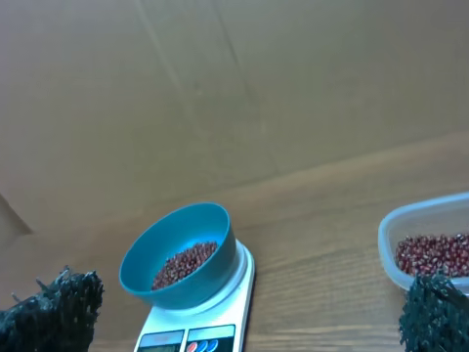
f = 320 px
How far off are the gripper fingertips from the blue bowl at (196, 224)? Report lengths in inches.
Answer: 16.9 inches
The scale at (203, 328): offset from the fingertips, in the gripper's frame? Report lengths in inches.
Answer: left: 2.7 inches / down: 10.7 inches / forward: 8.3 inches
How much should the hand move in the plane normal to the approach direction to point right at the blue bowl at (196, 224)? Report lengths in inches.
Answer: left: 3.8 inches / down: 8.4 inches
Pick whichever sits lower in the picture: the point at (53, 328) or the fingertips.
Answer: the point at (53, 328)
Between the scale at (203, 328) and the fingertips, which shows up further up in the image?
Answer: the fingertips
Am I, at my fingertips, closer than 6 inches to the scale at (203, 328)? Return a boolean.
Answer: false
